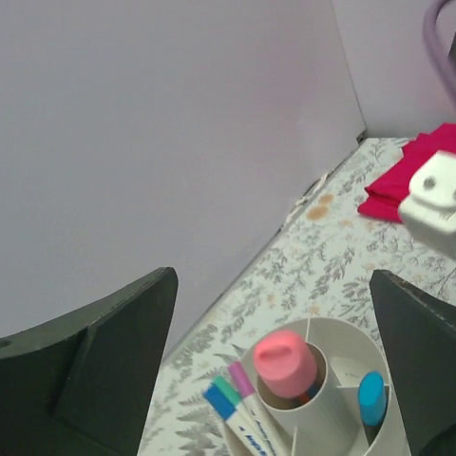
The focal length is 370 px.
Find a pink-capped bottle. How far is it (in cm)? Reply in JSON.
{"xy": [286, 361], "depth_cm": 27.0}
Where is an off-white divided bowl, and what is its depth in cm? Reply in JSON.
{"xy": [368, 348], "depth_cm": 33.4}
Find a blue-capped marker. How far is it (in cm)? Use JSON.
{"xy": [370, 397], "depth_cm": 25.3}
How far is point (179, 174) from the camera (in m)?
0.54
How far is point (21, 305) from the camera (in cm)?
42.1
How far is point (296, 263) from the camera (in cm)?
58.4
